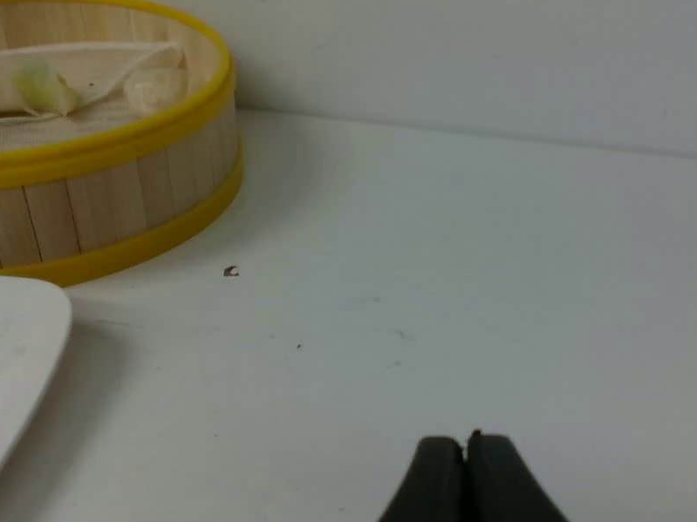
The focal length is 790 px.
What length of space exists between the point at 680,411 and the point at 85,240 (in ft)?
0.95

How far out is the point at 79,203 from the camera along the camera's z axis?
39.2 centimetres

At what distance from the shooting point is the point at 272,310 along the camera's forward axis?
1.289ft

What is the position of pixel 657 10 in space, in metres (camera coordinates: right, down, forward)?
(0.196, -0.160, 0.492)

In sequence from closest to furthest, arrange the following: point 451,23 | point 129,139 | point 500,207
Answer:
point 129,139 → point 500,207 → point 451,23

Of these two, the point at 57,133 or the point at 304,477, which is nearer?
the point at 304,477

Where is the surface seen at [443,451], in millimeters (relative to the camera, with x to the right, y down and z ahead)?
(13, 26, 107)

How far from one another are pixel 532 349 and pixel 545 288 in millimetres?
52

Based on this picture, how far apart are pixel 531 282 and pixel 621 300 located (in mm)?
47

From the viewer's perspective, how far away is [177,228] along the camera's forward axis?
43.7cm

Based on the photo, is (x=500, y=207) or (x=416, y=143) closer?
(x=500, y=207)

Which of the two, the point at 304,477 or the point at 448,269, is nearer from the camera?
the point at 304,477

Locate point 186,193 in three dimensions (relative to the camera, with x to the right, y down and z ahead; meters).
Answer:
(-0.085, -0.036, 0.436)

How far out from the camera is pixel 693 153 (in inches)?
21.13

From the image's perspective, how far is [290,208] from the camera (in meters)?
0.48

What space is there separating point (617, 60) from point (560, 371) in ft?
0.85

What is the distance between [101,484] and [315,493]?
0.08 m

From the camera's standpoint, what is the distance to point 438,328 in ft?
1.25

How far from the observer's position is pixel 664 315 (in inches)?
15.28

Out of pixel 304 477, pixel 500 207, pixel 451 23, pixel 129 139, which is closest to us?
pixel 304 477

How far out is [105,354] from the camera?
366mm

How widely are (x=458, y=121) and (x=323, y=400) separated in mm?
294

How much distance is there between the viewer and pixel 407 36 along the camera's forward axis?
54.4 centimetres
